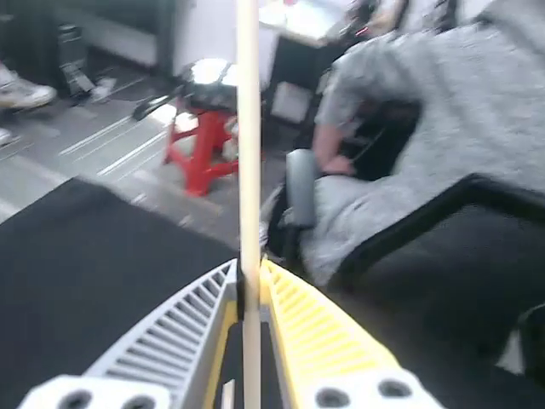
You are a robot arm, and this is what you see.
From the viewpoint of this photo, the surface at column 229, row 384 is 424 millimeters away.
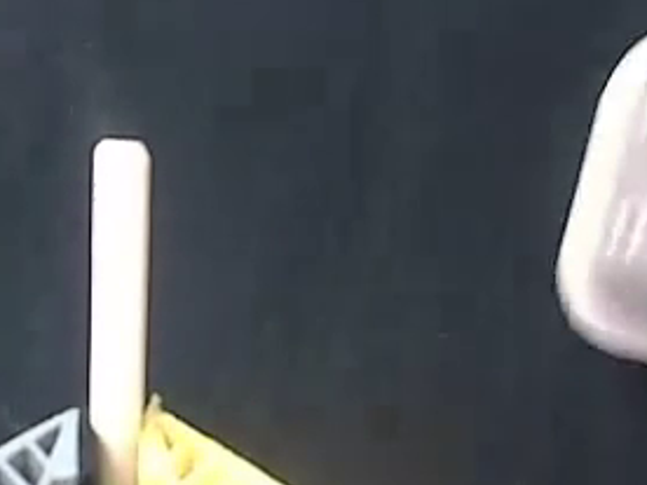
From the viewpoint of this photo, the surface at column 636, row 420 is 264 millimeters away.
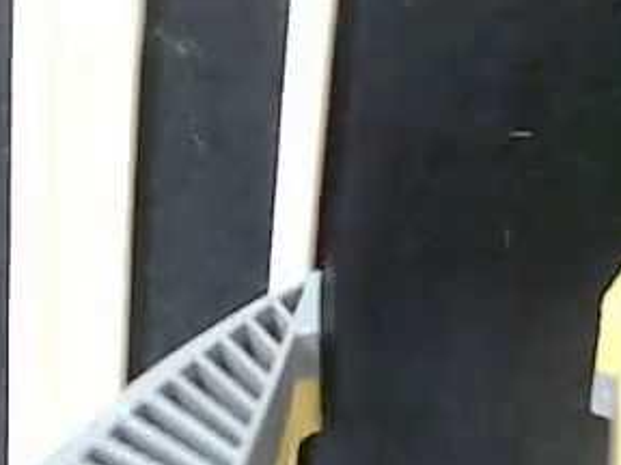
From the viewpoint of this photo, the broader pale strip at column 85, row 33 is 136 millimeters away.
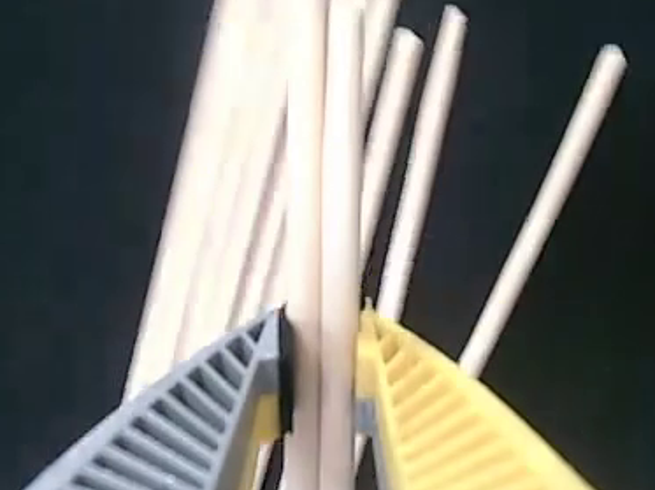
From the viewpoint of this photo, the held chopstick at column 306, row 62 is 127 millimeters away.
